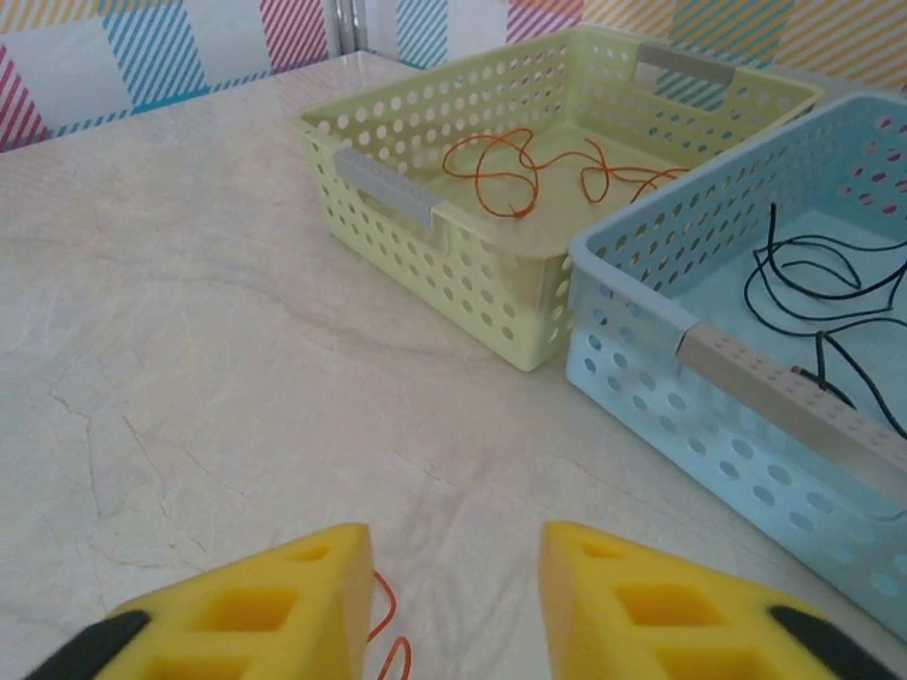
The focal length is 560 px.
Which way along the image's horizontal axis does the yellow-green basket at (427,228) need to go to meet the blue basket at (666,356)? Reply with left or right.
right

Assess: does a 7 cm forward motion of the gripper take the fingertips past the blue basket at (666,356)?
no

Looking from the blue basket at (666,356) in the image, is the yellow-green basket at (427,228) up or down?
up

